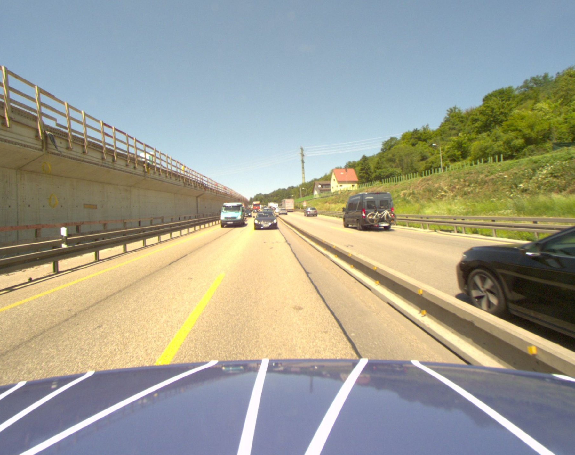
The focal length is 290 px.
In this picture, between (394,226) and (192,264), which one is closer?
(192,264)

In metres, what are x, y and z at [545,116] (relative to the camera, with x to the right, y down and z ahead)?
(41.09, -17.84, 49.33)

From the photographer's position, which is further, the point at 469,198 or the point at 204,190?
the point at 204,190

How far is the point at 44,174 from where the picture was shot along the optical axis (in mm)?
10474

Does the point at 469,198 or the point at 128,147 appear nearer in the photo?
the point at 128,147

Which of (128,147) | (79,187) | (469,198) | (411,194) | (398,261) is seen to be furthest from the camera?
(411,194)

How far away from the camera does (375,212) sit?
701 inches

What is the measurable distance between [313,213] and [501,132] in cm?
3445

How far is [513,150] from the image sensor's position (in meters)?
49.4

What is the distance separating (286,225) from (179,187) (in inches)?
448

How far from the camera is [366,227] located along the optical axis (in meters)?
18.5

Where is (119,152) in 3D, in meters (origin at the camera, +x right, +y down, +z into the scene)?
(-9.85, -4.36, 16.07)

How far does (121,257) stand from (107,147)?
751 centimetres

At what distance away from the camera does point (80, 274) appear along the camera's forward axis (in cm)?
795

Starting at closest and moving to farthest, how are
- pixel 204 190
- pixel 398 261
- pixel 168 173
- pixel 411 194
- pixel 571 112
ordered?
pixel 398 261
pixel 168 173
pixel 204 190
pixel 411 194
pixel 571 112

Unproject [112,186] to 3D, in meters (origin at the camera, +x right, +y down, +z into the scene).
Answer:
(-11.09, -2.53, 17.40)

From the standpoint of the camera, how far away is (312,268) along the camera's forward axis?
817 centimetres

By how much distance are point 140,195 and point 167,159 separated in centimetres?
444

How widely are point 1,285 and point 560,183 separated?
35247mm

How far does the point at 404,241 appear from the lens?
46.4ft

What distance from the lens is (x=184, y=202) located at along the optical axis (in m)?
33.3

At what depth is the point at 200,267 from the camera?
863 cm

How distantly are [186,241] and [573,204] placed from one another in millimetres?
25830
